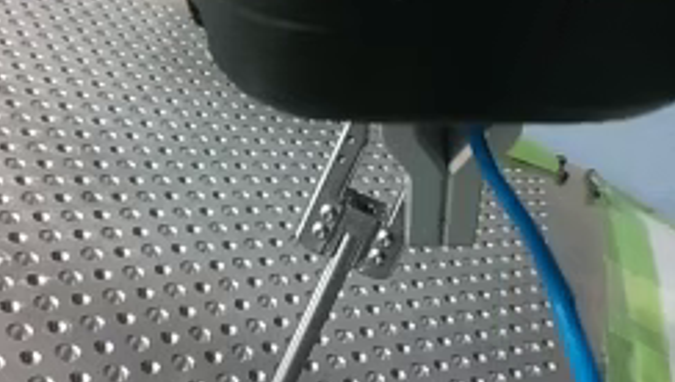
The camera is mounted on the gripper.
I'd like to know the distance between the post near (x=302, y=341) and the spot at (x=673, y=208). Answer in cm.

56.5

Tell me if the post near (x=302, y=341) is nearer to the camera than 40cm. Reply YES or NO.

YES

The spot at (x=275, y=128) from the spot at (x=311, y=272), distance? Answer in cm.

15.3

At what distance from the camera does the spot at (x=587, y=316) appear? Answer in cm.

50.8

